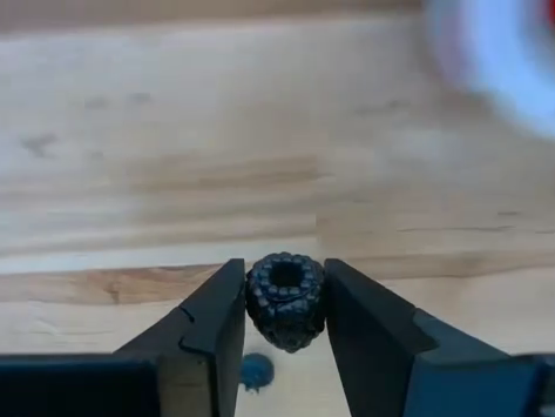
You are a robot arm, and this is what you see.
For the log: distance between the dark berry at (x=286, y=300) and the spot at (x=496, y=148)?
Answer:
Somewhere around 10.5 cm.
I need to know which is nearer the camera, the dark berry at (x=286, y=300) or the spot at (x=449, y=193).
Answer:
The nearer one is the dark berry at (x=286, y=300).
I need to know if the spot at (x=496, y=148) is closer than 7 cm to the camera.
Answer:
Nope
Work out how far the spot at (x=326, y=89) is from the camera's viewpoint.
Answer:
I'd say 13.8 cm.
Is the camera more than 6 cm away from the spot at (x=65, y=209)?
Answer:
Yep
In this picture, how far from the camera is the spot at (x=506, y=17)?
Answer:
I'd say 13.5 cm.
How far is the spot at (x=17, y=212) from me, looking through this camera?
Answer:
It's roughly 14.1 cm from the lens.
